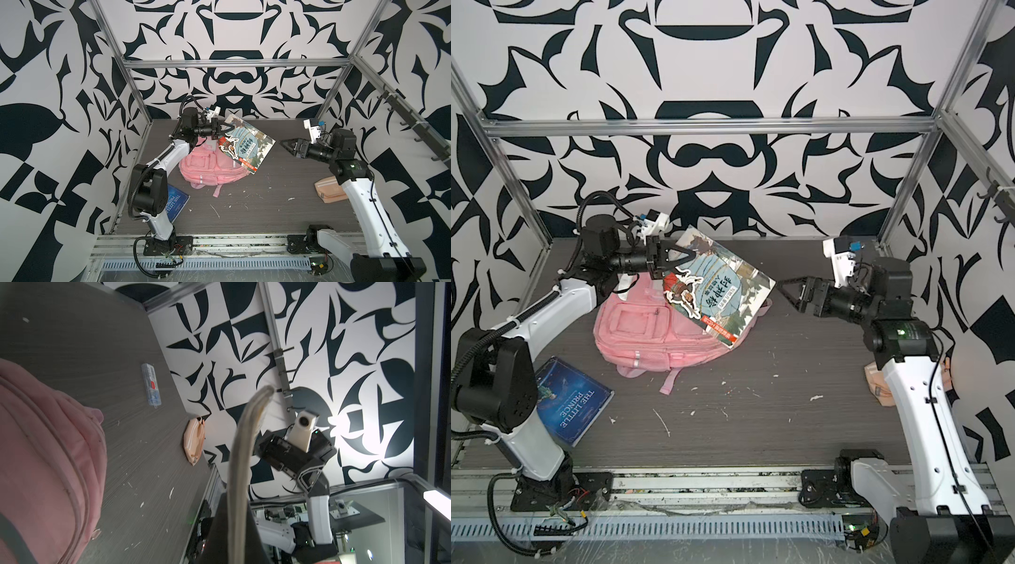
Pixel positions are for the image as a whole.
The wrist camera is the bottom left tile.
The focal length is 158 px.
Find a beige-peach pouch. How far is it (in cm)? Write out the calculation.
Pixel: (194, 440)
Endpoints: (193, 465), (195, 418)
Size in pixels = √((195 − 193)² + (465 − 418)²) = 47 px
Actual size ≈ 20.1 cm
Depth = focal length × actual size / size in pixels = 158 × 20.1 / 47 = 67.6 cm
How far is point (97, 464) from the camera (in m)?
0.246
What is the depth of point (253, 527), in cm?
6.9
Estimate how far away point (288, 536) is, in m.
0.508
